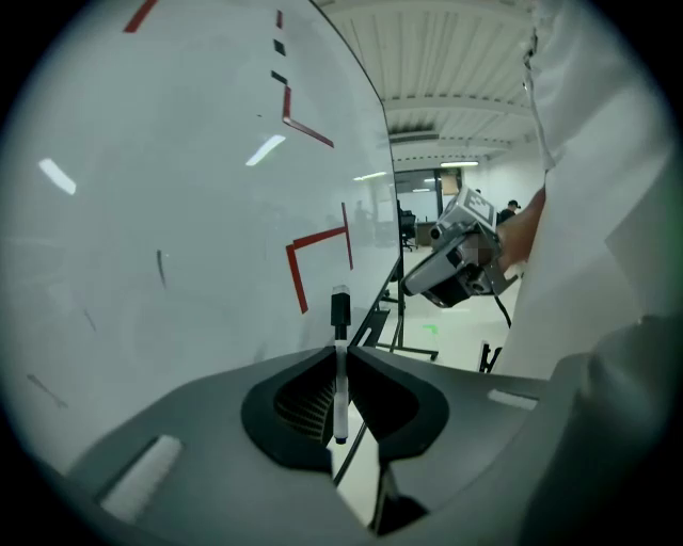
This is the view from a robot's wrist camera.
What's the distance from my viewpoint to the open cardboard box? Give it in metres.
open cardboard box not visible
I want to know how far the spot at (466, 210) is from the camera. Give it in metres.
0.18
